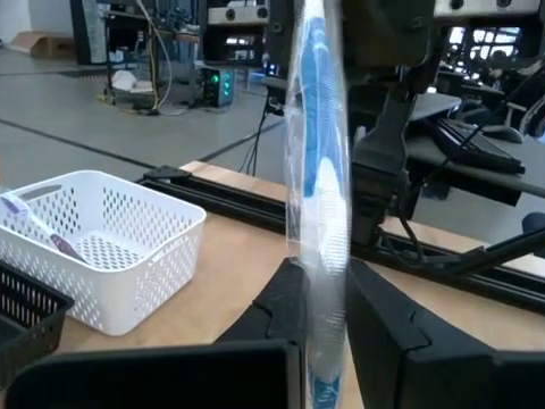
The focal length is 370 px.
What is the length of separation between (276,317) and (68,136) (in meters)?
3.64

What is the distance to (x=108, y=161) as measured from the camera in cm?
287.3

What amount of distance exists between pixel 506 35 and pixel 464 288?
397mm

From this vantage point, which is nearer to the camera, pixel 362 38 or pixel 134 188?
pixel 362 38

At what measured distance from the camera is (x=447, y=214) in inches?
104.62

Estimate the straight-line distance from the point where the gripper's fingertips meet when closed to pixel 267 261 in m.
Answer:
0.40

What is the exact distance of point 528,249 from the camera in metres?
0.45

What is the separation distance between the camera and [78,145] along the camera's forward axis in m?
3.08

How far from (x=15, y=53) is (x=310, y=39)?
7049 millimetres

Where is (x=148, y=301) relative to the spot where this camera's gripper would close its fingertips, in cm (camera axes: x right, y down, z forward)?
(-13.9, 7.7, 26.2)

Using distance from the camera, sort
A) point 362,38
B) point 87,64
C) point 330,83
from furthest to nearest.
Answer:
point 87,64 → point 362,38 → point 330,83

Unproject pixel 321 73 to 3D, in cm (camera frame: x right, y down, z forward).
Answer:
(1.5, -3.9, 10.8)

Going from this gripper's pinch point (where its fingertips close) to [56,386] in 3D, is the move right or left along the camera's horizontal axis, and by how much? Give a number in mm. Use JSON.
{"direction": "left", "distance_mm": 37}

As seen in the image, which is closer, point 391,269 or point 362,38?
point 362,38

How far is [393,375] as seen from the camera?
0.216 feet

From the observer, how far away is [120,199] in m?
0.48

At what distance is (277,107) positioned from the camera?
3.669 ft

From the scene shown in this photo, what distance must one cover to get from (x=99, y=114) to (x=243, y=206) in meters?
3.83

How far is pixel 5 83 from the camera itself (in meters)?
4.44

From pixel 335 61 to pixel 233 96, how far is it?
5.10 meters

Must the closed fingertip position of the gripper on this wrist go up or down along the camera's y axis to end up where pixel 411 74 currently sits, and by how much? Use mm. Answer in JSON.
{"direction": "up", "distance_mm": 134}

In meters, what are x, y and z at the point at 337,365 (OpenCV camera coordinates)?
(0.018, 0.045, 0.102)

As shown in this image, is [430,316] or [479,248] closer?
[430,316]

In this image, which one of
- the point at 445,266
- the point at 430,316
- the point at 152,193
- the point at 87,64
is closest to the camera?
the point at 430,316

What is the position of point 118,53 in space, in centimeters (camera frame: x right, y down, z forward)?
(-186.7, -183.2, 456.8)

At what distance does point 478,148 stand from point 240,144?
2.95 m

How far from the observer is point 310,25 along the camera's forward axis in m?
0.11
